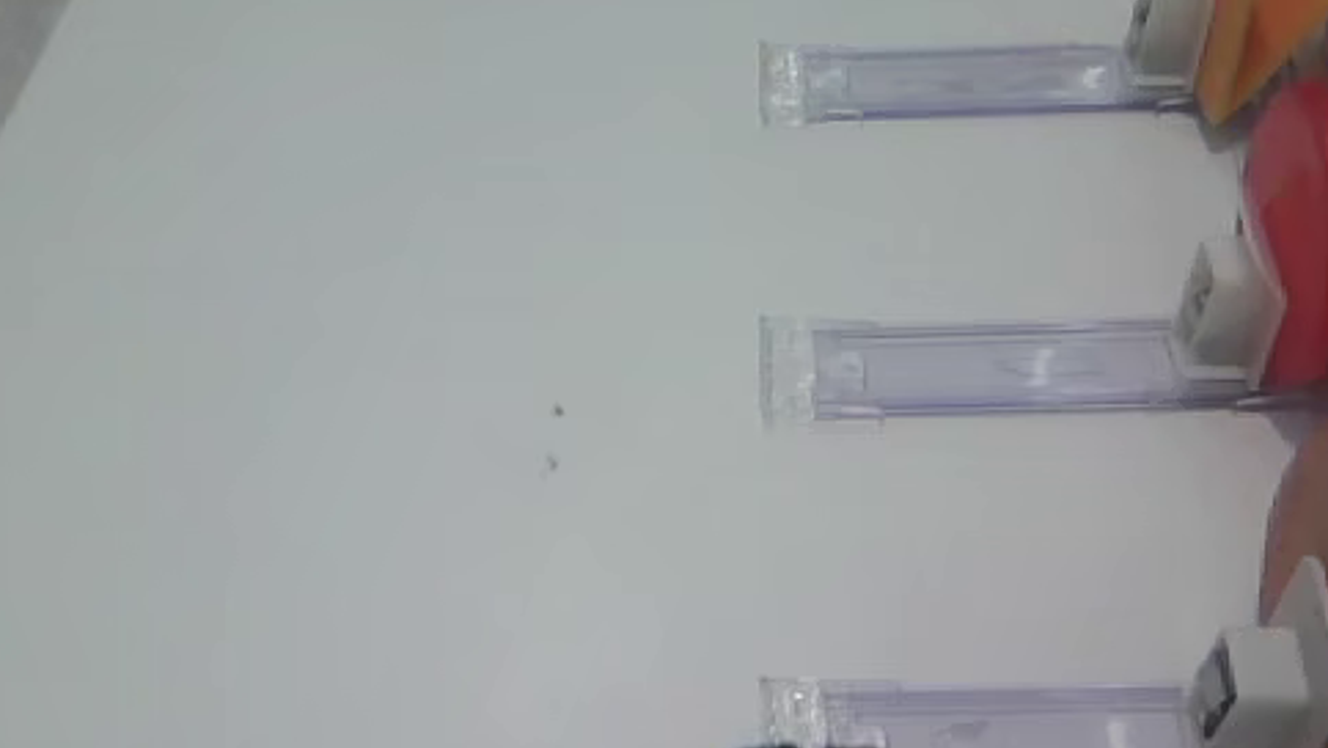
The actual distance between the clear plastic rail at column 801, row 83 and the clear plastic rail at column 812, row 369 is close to 14cm.
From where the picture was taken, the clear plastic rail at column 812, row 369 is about 42cm away.
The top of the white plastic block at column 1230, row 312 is 4cm above the table.
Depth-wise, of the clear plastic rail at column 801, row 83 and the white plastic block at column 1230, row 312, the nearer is the white plastic block.
